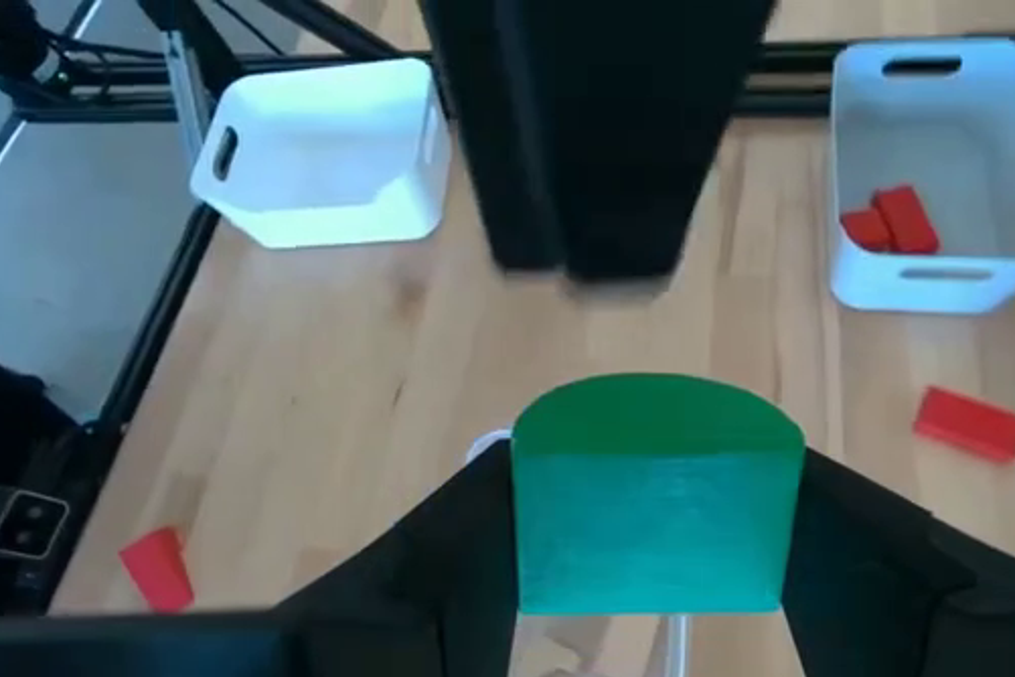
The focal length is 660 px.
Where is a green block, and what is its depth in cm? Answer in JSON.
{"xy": [657, 457], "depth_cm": 8.8}
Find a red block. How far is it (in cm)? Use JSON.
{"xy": [959, 418], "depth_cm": 43.7}
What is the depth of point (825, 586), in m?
0.083
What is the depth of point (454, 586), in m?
0.061
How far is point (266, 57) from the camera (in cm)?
66.0
